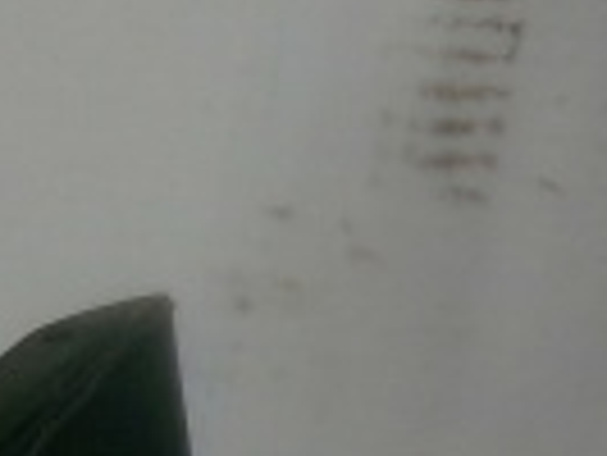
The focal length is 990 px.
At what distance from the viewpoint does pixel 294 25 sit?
0.340 m

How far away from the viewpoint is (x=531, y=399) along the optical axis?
0.951 feet

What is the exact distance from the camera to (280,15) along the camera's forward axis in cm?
34.2

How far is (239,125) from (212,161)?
1.5 cm

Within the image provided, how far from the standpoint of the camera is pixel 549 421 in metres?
0.287

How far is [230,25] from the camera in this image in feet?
1.139

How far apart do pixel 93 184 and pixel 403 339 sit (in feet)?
0.389

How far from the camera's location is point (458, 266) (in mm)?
305

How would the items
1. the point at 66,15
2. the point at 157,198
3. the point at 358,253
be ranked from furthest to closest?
the point at 66,15 → the point at 157,198 → the point at 358,253

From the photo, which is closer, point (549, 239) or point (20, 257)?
point (549, 239)

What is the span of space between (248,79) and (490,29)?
81 millimetres

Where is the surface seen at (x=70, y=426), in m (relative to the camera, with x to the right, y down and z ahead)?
(-0.018, 0.016, 0.081)

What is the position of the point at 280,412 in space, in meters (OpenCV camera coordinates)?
(-0.006, 0.058, 0.315)

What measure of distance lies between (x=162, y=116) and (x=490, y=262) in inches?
4.78

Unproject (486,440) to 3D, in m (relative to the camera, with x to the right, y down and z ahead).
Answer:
(0.055, 0.064, 0.292)

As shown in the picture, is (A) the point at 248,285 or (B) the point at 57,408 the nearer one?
(B) the point at 57,408

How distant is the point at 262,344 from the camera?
12.68 inches

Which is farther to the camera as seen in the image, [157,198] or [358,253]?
[157,198]

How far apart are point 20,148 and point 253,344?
0.354 feet

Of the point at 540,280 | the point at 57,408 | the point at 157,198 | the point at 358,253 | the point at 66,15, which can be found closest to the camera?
the point at 57,408

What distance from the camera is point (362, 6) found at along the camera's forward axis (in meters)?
0.333

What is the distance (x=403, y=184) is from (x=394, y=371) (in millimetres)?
59

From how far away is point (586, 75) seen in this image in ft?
0.995
